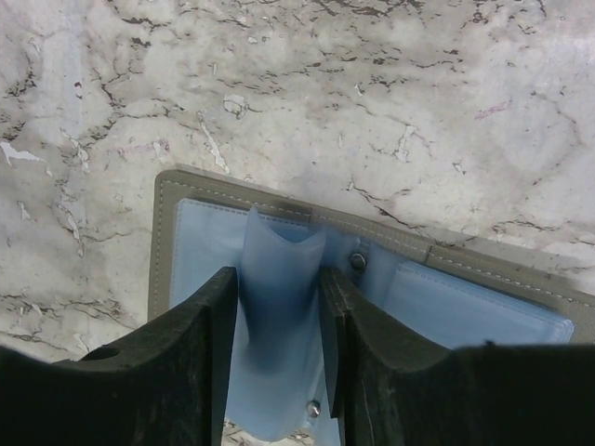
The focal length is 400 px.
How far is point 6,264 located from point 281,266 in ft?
0.46

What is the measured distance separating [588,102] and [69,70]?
173 mm

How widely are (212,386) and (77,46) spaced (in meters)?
0.13

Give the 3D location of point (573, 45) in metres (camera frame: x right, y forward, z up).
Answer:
(0.078, 0.113, 0.050)

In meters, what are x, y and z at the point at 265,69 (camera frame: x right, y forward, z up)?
(-0.011, 0.132, 0.050)

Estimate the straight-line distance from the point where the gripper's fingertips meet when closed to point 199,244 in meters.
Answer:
0.03

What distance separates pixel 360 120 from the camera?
132 mm

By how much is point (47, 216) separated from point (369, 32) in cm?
14.9

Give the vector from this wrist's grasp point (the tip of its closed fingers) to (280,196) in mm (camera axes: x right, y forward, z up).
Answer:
(0, -3, 29)

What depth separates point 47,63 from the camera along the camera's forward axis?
14.7 cm

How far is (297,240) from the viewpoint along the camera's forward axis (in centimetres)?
13.6

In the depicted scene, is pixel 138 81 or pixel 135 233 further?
pixel 135 233

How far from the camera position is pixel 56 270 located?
0.595 ft

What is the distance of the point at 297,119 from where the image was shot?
13.6 cm

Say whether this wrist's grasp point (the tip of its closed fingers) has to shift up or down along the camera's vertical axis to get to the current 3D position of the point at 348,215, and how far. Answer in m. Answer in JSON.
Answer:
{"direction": "up", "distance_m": 0.022}

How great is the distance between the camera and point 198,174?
15.0 centimetres

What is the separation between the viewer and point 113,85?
0.14 meters

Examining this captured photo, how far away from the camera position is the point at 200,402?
88 mm

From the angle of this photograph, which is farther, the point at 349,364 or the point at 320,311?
the point at 320,311

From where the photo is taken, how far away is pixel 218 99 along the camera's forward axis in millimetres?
139

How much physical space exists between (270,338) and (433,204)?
7.5 cm

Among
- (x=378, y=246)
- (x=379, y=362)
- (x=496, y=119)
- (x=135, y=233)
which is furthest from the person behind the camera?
(x=135, y=233)

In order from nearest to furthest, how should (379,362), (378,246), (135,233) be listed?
(379,362) < (378,246) < (135,233)

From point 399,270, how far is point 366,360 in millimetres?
75

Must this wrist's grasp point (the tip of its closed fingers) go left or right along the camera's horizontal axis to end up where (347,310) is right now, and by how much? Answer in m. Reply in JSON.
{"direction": "right", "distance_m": 0.019}

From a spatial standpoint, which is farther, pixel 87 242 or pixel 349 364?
pixel 87 242

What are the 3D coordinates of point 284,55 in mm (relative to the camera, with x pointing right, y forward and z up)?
(-4, 130, 54)
